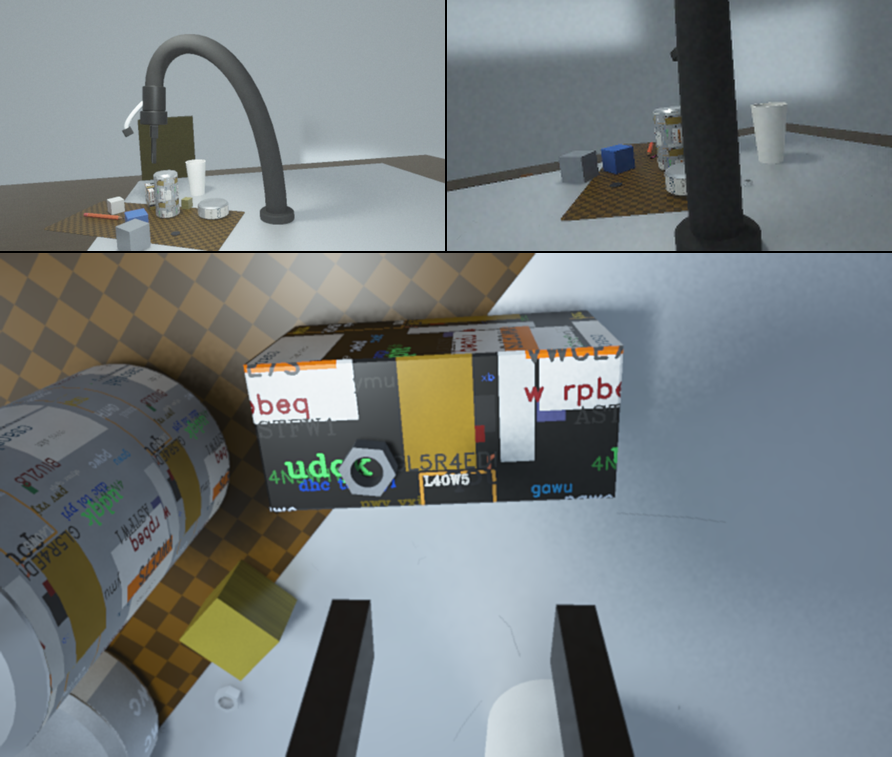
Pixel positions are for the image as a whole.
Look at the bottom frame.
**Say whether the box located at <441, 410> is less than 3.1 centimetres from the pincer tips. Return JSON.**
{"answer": false}

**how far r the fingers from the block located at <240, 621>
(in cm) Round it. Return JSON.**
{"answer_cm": 15}

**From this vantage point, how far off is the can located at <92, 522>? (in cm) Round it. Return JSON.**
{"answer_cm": 16}

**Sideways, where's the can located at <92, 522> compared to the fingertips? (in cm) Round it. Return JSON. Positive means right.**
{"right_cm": -9}

